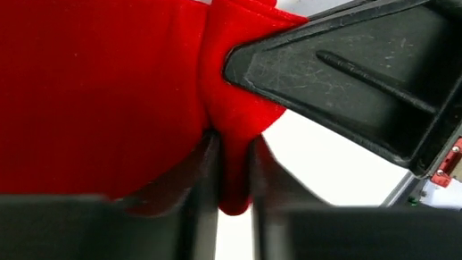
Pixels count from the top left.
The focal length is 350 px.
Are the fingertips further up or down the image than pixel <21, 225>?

up

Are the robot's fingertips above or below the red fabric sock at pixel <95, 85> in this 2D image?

below

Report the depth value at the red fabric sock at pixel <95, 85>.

10.6 cm

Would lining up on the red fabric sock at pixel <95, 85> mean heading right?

no

